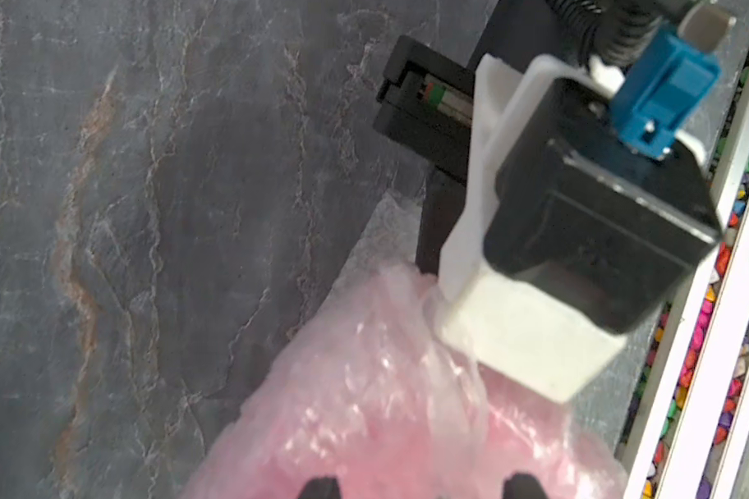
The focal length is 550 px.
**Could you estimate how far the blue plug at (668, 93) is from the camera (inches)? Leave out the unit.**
3.5

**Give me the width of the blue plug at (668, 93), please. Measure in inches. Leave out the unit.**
0.5

